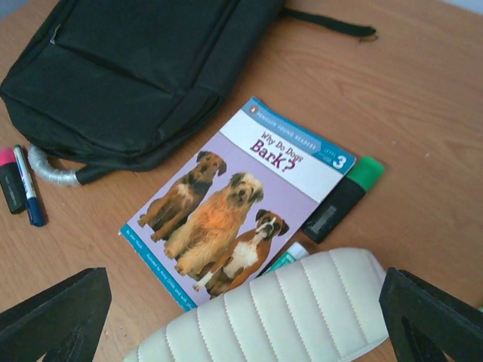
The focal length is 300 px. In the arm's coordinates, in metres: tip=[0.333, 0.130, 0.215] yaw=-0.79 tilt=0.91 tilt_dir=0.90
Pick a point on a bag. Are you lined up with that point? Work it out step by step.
Bag: pixel (116, 81)
Going straight down, the gripper lands at: (275, 307)
Offset right in the picture ≈ -0.198 m
Offset up in the picture ≈ 0.273 m
Picture right, in the arm's axes = (cos(yaw), sin(yaw)) = (cos(-0.79), sin(-0.79)) = (0.704, -0.710)
Picture up, in the arm's axes = (-sin(yaw), cos(yaw)) = (0.710, 0.704)
Move = offset right × picture right + offset up × picture up = -0.198 × (0.704, -0.710) + 0.273 × (0.710, 0.704) = (0.054, 0.333) m
Goal = tip + move = (0.333, 0.130) + (0.054, 0.333) = (0.387, 0.463) m
Length of the move = √(0.054² + 0.333²) = 0.337 m
Lined up (within 0.02 m)? 0.337 ≥ 0.02, so no
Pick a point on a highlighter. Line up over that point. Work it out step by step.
Highlighter: pixel (10, 180)
Going straight down, the gripper lands at: (275, 307)
Offset right in the picture ≈ -0.342 m
Offset up in the picture ≈ 0.153 m
Picture right, in the arm's axes = (cos(yaw), sin(yaw)) = (cos(-0.79), sin(-0.79)) = (0.704, -0.710)
Picture up, in the arm's axes = (-sin(yaw), cos(yaw)) = (0.710, 0.704)
Move = offset right × picture right + offset up × picture up = -0.342 × (0.704, -0.710) + 0.153 × (0.710, 0.704) = (-0.132, 0.351) m
Goal = tip + move = (0.333, 0.130) + (-0.132, 0.351) = (0.201, 0.481) m
Length of the move = √((-0.132)² + 0.351²) = 0.375 m
Already lined up (within 0.02 m)? 0.375 ≥ 0.02, so no
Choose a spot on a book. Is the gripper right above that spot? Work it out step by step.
Book: pixel (208, 231)
Going straight down, the gripper lands at: (275, 307)
Offset right in the picture ≈ -0.070 m
Offset up in the picture ≈ 0.077 m
Picture right, in the arm's axes = (cos(yaw), sin(yaw)) = (cos(-0.79), sin(-0.79)) = (0.704, -0.710)
Picture up, in the arm's axes = (-sin(yaw), cos(yaw)) = (0.710, 0.704)
Move = offset right × picture right + offset up × picture up = -0.070 × (0.704, -0.710) + 0.077 × (0.710, 0.704) = (0.005, 0.104) m
Goal = tip + move = (0.333, 0.130) + (0.005, 0.104) = (0.338, 0.234) m
Length of the move = √(0.005² + 0.104²) = 0.104 m
Lined up (within 0.02 m)? 0.104 ≥ 0.02, so no
